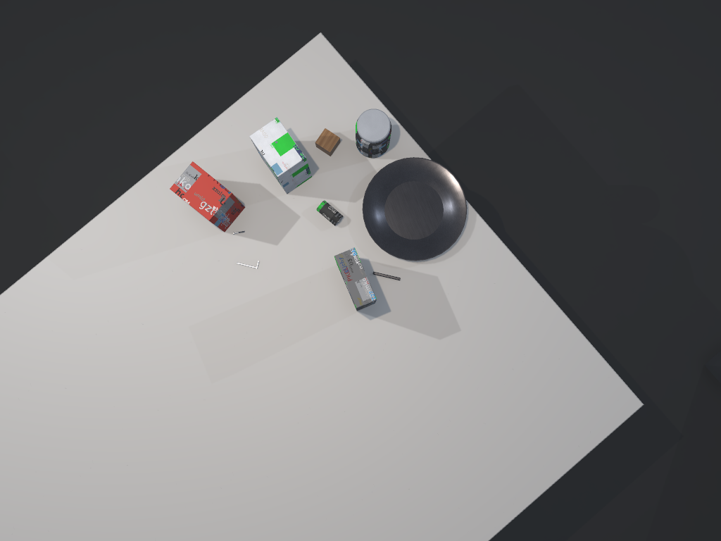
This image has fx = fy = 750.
Q1. Please tell me the depth of the battery at (329, 213) as seen from the camera.
A) 1.50 m
B) 0.79 m
A1. A

Q2. Which sits further from the lens, point (217, 187) or point (474, 196)?
A) point (217, 187)
B) point (474, 196)
A2. B

Q3. Depth check: which is nearer the camera, point (452, 175) or point (659, 8)?
A) point (659, 8)
B) point (452, 175)
A3. B

Q4. I need to know which is nearer the camera, point (178, 97) or the box at (281, 155).
A) the box at (281, 155)
B) point (178, 97)
A4. A

Q5. How far back from the lens is the plate at (414, 208)?
A) 1.53 m
B) 0.79 m
C) 0.41 m
A5. A

Q6. Find the distance between point (439, 186) and the camera.
A) 1.53 m
B) 1.04 m
A6. A

